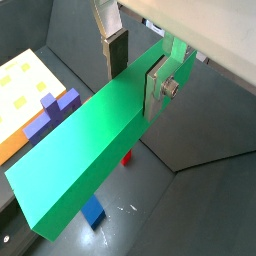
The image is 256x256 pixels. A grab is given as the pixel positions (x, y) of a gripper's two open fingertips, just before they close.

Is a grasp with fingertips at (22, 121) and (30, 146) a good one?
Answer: No

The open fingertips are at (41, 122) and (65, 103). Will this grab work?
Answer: Yes

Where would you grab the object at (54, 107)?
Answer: [[37, 114], [65, 112]]

